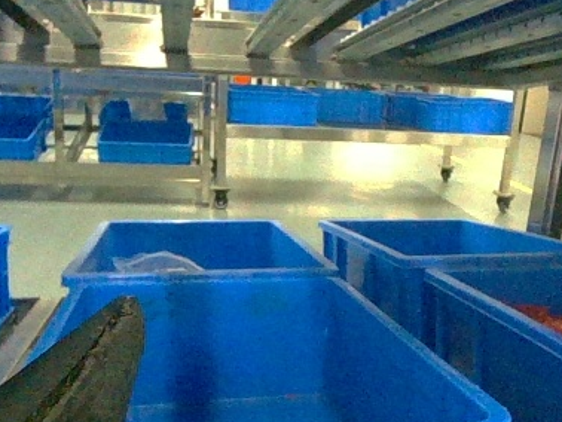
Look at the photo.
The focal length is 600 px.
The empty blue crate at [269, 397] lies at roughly 0.751 m from the camera.
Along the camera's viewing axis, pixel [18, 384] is 0.078 m out.
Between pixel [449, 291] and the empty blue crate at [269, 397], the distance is 0.264 m.
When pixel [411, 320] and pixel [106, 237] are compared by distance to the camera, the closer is pixel [411, 320].
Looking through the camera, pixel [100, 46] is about 1.061 m away.
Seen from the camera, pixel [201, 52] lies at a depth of 1.083 m.
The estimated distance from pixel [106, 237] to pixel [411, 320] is 0.554 m.
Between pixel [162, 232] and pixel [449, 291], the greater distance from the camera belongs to pixel [162, 232].
